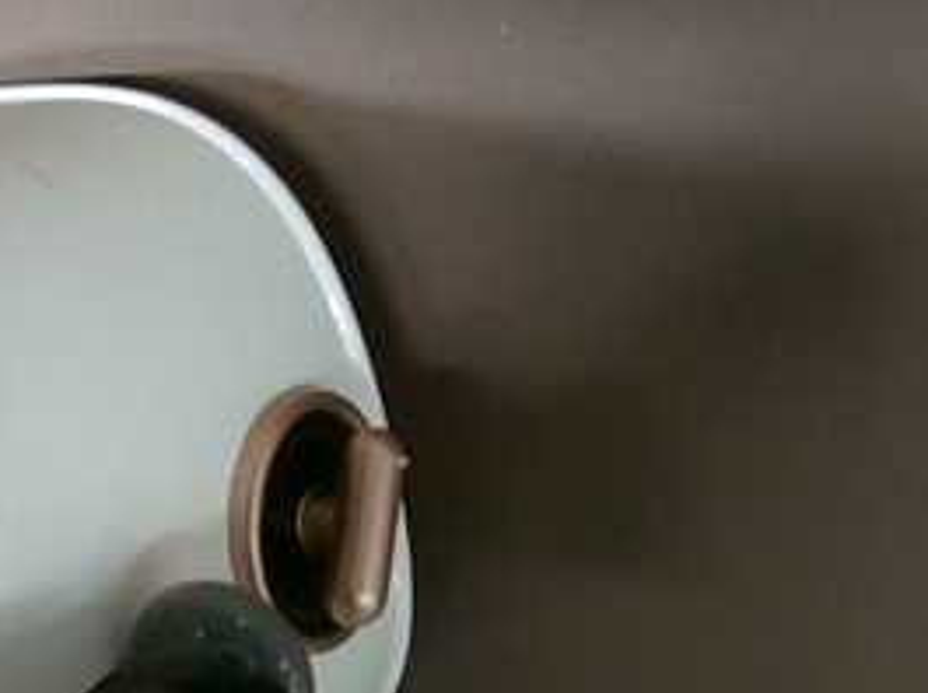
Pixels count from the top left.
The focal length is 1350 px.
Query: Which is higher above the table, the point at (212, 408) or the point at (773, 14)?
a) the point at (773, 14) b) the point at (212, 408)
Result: b
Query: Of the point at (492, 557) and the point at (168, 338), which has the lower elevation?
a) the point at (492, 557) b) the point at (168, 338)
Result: a
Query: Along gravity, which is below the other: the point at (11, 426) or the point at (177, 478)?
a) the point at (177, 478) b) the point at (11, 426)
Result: a
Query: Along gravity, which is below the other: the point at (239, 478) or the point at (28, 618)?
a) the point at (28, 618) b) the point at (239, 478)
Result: b
